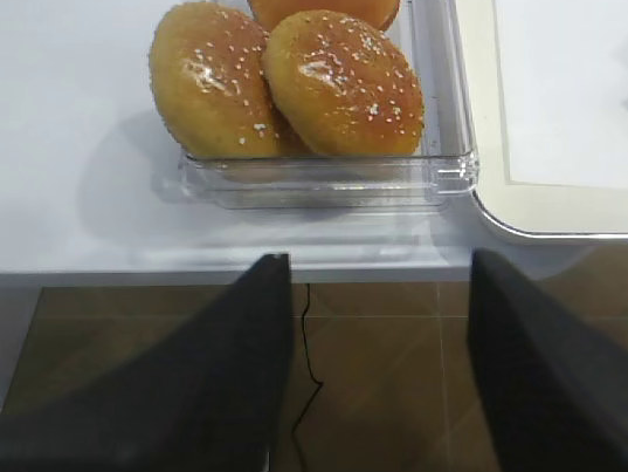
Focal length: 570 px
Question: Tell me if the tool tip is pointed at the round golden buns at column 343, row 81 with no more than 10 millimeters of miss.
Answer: No

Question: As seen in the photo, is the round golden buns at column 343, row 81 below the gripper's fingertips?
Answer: No

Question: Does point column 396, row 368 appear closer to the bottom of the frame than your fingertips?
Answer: Yes

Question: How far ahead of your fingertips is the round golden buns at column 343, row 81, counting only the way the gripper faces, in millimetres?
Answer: 160

